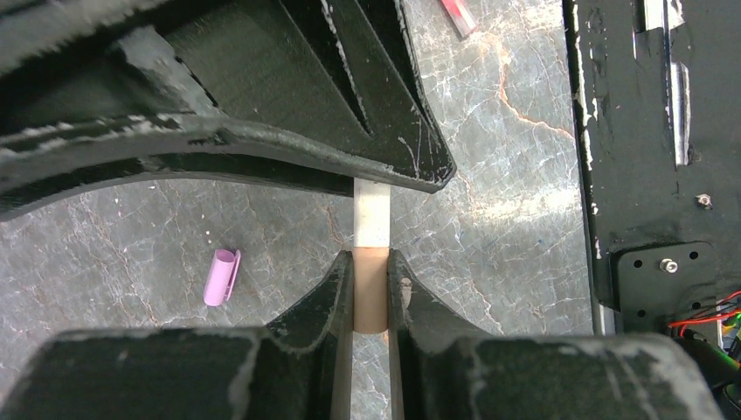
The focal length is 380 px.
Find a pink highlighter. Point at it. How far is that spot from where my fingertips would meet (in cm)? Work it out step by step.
Where the fingertips would meet: pixel (371, 258), depth ≈ 14.9 cm
Pink highlighter: pixel (225, 264), depth ≈ 28.2 cm
Ahead = object depth − fingertip depth = 28.2 − 14.9 = 13.3 cm
Right of the fingertips ≈ -11.1 cm
Down from the fingertips ≈ 2.1 cm
Distance = √(ahead² + right² + down²) = √(13.3² + (-11.1)² + 2.1²) = 17.5 cm
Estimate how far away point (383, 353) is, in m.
0.311
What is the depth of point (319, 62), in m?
0.092
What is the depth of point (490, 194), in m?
0.285
